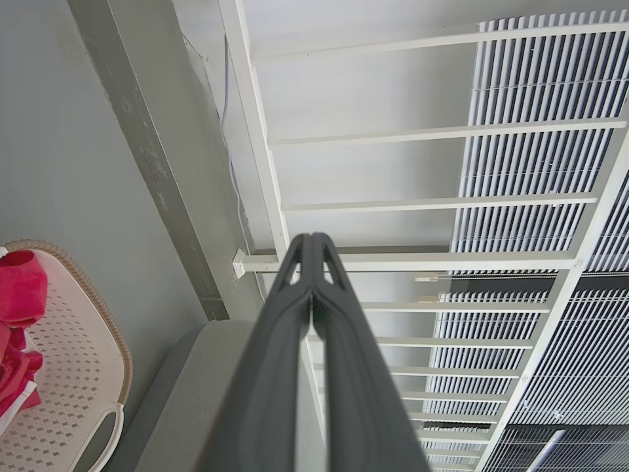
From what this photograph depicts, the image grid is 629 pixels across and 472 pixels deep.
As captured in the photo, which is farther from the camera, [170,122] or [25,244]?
[170,122]

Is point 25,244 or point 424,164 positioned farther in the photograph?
point 424,164

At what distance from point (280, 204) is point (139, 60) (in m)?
0.460

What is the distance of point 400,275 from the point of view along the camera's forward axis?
1.207 m

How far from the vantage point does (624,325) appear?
3.713 feet

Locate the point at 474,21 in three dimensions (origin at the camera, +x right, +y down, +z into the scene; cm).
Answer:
(39.3, -52.7, 77.2)

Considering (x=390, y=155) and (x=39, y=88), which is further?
(x=390, y=155)

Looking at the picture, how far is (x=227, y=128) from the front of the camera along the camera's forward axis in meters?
0.970

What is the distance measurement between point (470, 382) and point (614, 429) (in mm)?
851

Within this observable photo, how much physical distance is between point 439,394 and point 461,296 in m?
0.528

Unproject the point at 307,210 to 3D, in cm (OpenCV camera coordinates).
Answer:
(-2.0, -7.2, 88.4)

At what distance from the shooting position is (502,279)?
105.3 cm

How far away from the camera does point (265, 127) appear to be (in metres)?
0.761

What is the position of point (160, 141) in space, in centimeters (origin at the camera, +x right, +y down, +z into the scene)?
(-32.1, -19.8, 64.4)

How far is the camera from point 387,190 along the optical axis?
1103 millimetres

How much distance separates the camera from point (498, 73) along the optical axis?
2.354ft

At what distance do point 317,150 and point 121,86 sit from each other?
0.592 metres

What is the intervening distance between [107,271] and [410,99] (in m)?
0.876

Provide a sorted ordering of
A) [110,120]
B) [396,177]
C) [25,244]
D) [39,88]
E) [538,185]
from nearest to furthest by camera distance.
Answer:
[25,244] < [39,88] < [110,120] < [538,185] < [396,177]

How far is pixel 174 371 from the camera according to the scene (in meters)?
0.658

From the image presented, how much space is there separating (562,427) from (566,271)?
1104mm

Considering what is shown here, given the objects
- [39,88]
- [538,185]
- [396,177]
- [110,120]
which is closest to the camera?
[39,88]

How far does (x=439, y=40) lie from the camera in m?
0.601
